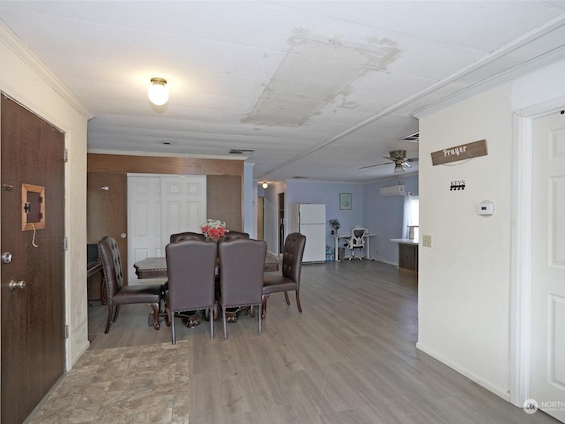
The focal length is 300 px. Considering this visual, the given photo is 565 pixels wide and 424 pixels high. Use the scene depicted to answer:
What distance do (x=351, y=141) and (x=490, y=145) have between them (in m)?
1.98

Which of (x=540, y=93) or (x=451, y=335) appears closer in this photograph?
(x=540, y=93)

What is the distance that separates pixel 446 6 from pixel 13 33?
225 cm

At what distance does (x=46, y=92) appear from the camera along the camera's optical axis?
210 cm

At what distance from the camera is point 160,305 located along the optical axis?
3.58m

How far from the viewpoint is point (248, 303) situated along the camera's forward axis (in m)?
3.26

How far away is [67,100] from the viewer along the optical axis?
95.6 inches

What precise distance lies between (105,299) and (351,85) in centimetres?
431

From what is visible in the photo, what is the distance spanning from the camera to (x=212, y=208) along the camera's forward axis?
5.37 m

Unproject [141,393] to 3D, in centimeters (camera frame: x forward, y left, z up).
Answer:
(217, 103, -133)

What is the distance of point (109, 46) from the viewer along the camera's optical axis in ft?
5.74

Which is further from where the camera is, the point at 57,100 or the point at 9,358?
the point at 57,100

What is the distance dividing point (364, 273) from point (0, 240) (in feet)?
20.6

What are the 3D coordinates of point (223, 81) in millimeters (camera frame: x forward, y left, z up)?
(2258, 447, 986)

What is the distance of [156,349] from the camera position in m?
2.89

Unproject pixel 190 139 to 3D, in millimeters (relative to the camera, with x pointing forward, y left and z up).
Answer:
(4059, 1255, 987)

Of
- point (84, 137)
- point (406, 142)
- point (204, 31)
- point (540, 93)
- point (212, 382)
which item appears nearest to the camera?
point (204, 31)

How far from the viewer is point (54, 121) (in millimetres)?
2205

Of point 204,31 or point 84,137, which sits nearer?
point 204,31

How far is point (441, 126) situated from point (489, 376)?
202 centimetres

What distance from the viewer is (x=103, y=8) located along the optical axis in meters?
1.42

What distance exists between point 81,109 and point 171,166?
2411 mm

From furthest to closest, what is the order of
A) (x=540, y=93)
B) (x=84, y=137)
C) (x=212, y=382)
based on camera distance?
(x=84, y=137)
(x=212, y=382)
(x=540, y=93)
